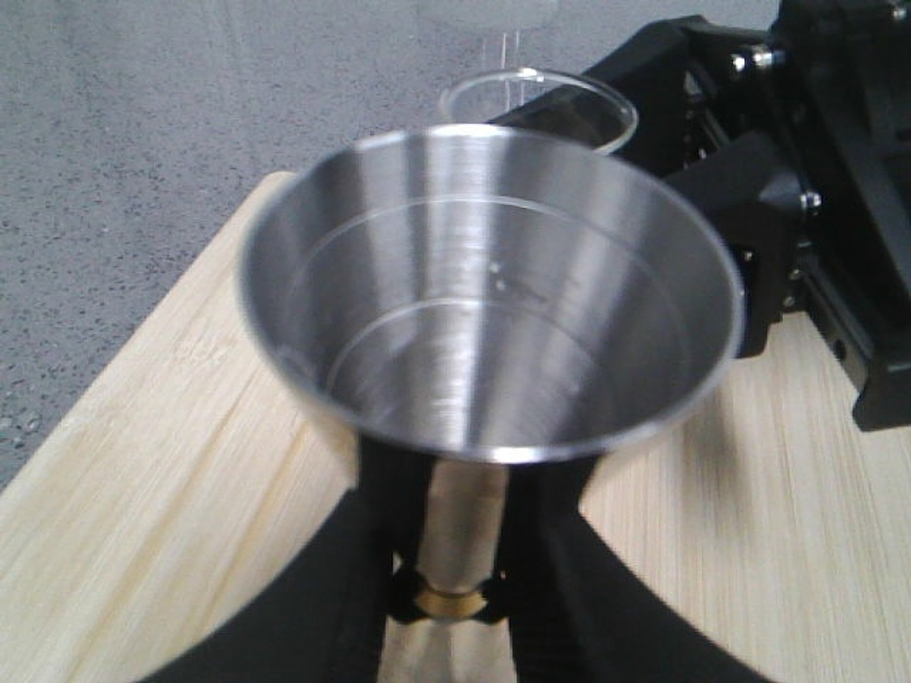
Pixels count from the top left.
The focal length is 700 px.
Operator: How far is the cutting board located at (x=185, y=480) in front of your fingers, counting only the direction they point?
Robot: 3.0 inches
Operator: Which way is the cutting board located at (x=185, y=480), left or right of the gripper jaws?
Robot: left
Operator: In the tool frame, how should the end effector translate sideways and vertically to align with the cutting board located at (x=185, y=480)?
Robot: left: 3.0 inches, down: 1.7 inches
